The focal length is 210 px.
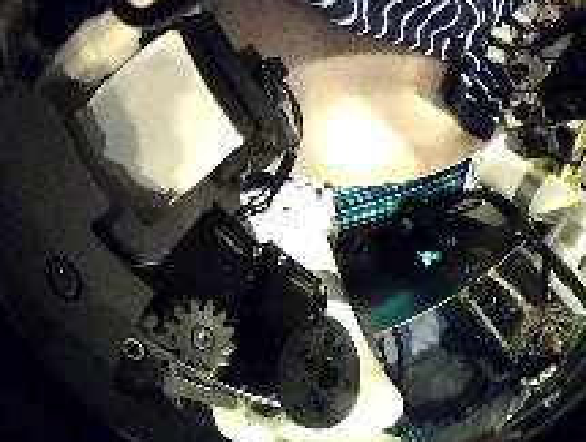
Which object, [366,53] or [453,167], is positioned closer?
[366,53]

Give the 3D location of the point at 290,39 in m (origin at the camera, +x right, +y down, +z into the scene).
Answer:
(-0.009, -0.147, 0.127)

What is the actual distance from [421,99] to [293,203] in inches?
9.12

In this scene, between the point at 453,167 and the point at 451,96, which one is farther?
the point at 453,167

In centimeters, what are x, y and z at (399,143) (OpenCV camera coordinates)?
(12.9, -8.5, 21.7)

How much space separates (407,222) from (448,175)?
5.50 inches

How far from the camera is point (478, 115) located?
183 mm

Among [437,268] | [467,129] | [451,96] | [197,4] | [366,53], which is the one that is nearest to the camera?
[197,4]

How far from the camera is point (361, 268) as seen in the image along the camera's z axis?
1.471ft

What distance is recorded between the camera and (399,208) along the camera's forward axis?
399 mm

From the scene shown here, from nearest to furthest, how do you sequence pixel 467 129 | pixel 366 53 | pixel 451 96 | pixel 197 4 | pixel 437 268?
pixel 197 4 < pixel 366 53 < pixel 451 96 < pixel 467 129 < pixel 437 268

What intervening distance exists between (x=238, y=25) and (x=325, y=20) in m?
0.078

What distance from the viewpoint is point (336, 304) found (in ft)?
0.791

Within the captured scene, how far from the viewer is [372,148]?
0.218 metres

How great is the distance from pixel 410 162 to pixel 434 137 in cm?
4.8

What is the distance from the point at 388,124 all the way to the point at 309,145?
0.310ft

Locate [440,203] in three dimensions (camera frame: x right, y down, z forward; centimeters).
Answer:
(33.3, -1.3, 41.7)

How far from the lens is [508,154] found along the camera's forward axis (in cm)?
28.2

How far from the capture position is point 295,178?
23.6cm

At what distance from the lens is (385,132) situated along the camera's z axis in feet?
0.669

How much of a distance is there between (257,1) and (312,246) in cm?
28.7

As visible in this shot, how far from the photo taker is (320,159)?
8.68 inches

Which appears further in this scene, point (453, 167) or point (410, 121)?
point (453, 167)
